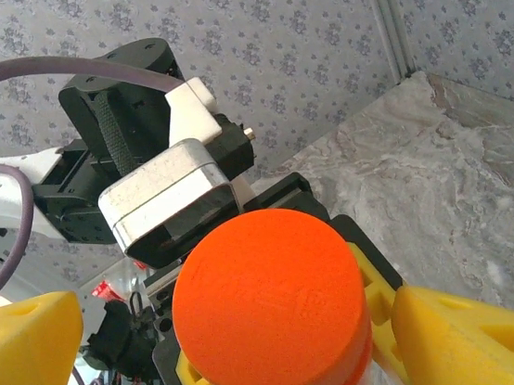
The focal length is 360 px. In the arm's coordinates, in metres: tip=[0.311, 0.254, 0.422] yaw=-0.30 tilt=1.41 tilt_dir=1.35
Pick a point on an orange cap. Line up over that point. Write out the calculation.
Orange cap: pixel (270, 312)
Spot straight below the gripper: (237, 306)
Error right in the picture ≈ 0.009 m
Error up in the picture ≈ -0.006 m
Picture right, in the arm's axes = (cos(yaw), sin(yaw)) = (cos(-0.30), sin(-0.30)) = (0.955, -0.296)
Picture up, in the arm's axes = (-sin(yaw), cos(yaw)) = (0.296, 0.955)
Move = error right × picture right + error up × picture up = 0.009 × (0.955, -0.296) + (-0.006) × (0.296, 0.955) = (0.007, -0.008) m
Target = tip + move = (0.311, 0.254) + (0.007, -0.008) = (0.318, 0.246) m
Length of the move = √(0.007² + (-0.008)²) = 0.011 m
Lined up already (within 0.02 m)? 0.011 < 0.02, so yes
